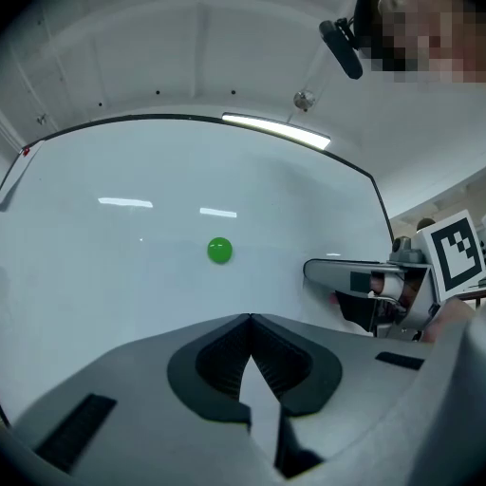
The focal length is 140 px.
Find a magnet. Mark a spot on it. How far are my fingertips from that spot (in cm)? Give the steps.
Where the fingertips would meet: pixel (264, 308), depth ≈ 11.0 cm
Magnet: pixel (219, 252), depth ≈ 16.7 cm
Forward = object depth - fingertip depth = 16.7 - 11.0 = 5.7 cm
Right of the fingertips ≈ -5.0 cm
Down from the fingertips ≈ -4.2 cm
Straight-line distance = √(forward² + right² + down²) = √(5.7² + (-5.0)² + (-4.2)²) = 8.7 cm
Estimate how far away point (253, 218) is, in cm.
19.9
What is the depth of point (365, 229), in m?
0.280
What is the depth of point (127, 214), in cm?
14.8
